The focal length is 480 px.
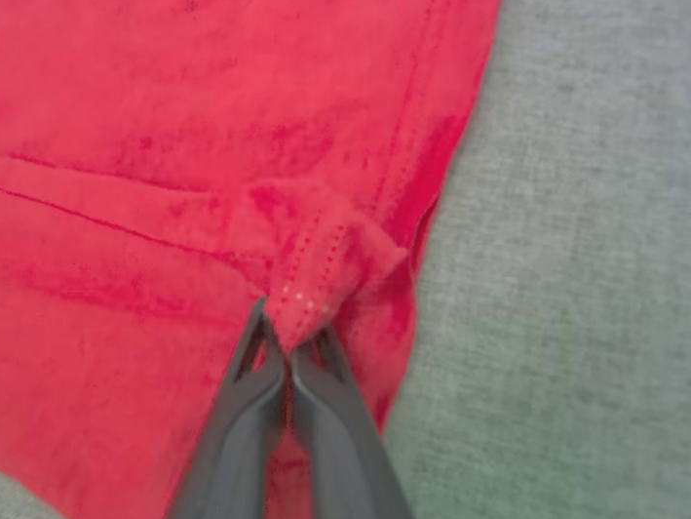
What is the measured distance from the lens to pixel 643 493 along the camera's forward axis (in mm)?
98

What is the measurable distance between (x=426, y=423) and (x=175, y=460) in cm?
5.6

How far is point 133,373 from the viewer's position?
0.356ft

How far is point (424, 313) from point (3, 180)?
0.385 ft

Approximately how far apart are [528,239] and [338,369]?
0.06m

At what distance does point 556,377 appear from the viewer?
0.343ft

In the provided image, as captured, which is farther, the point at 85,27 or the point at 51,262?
the point at 85,27

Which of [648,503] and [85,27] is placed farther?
[85,27]

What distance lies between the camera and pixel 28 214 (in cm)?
11.6

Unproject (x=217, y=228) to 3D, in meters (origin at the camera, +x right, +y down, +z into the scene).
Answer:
(-0.031, -0.008, 0.112)

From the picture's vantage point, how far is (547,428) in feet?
0.34

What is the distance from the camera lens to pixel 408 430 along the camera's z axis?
0.339 ft

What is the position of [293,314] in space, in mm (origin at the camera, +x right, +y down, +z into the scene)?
(-10, 10, 87)

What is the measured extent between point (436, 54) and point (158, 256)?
84 mm

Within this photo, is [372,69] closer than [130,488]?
No

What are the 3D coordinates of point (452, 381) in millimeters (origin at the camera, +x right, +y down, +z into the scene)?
(23, 26, 105)

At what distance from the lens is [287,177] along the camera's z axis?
0.380 ft

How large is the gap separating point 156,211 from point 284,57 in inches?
2.11

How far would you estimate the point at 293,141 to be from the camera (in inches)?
4.71

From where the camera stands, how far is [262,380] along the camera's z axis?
0.08 m

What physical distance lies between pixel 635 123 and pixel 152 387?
0.13 m
